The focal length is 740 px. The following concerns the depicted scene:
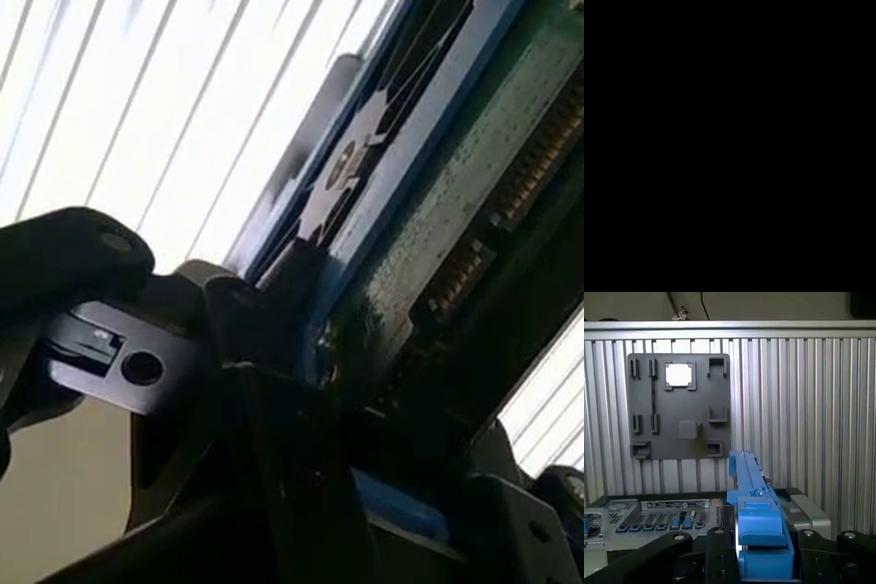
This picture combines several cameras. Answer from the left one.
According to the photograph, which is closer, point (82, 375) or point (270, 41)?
point (82, 375)

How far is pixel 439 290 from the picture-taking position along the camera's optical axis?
4.24 inches

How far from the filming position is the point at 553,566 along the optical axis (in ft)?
0.290

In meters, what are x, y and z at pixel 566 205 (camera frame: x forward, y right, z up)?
(0.101, 0.038, 0.012)

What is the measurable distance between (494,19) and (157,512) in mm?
93

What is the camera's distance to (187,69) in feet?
1.604

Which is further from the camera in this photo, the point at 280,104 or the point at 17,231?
the point at 280,104

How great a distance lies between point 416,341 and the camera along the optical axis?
0.353 ft

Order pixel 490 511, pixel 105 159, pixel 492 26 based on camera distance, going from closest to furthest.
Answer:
1. pixel 490 511
2. pixel 492 26
3. pixel 105 159

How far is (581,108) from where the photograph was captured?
0.327 ft

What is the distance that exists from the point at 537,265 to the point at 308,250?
0.055m

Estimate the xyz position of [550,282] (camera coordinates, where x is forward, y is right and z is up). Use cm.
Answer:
(10.3, 3.7, 0.1)

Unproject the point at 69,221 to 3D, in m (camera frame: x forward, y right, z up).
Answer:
(0.112, -0.033, 0.011)

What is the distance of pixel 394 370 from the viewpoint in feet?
0.356

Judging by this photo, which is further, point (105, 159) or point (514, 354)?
point (105, 159)

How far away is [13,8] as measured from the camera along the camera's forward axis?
0.483m

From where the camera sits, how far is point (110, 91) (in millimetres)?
499

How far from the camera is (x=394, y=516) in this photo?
0.342 ft

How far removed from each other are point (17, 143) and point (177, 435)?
1.506ft

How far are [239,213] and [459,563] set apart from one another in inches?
17.45

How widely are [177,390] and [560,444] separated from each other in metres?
0.529

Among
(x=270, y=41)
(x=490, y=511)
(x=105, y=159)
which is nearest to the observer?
(x=490, y=511)
